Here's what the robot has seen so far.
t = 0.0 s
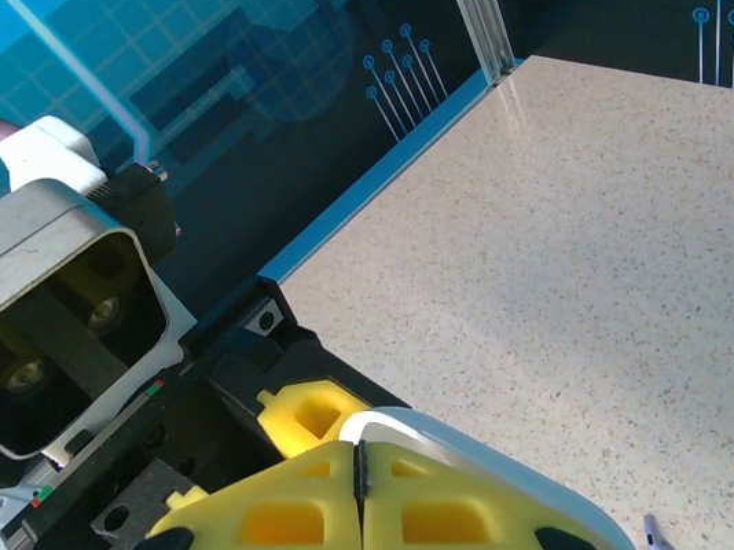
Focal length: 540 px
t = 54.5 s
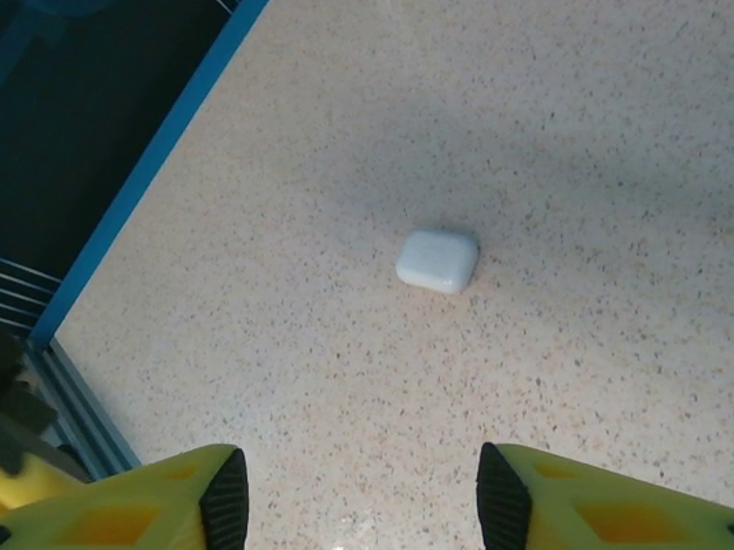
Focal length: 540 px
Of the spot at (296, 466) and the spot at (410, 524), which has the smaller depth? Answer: The spot at (410, 524)
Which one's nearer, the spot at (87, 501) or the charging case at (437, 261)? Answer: The spot at (87, 501)
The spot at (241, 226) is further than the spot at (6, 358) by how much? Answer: 38.9 centimeters
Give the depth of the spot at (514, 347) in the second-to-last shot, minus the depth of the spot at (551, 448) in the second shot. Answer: 20.6 centimeters
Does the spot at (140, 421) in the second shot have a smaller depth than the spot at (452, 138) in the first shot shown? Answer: Yes
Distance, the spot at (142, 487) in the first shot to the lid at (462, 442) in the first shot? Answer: 7.6 centimeters
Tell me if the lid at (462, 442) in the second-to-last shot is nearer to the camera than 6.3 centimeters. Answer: No
